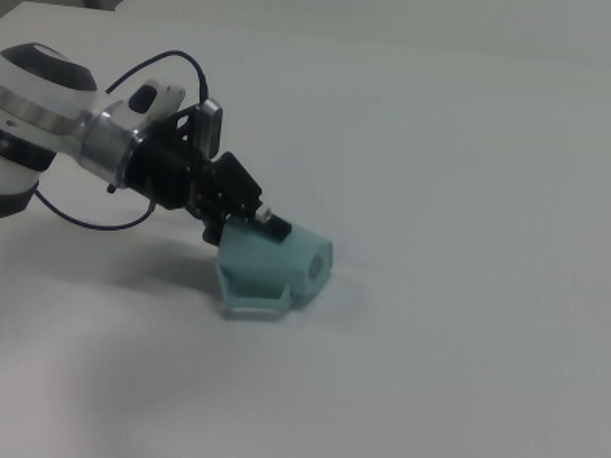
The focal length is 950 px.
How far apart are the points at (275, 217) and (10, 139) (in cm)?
27.4
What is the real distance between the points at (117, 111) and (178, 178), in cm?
9.8
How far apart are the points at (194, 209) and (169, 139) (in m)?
0.080
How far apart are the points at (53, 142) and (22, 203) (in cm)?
7.0
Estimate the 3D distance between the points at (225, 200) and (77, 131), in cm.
17.5
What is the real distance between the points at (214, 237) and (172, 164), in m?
0.103
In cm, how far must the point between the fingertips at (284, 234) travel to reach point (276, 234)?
1.5
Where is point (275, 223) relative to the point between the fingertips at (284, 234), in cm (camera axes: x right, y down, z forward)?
-0.8, -1.3, -1.4
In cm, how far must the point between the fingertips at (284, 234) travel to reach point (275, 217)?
2.2
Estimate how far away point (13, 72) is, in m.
0.935
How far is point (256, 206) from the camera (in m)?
1.000
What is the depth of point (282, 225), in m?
1.000
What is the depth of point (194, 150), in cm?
101.8
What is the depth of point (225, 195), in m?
1.003
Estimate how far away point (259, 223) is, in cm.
99.6
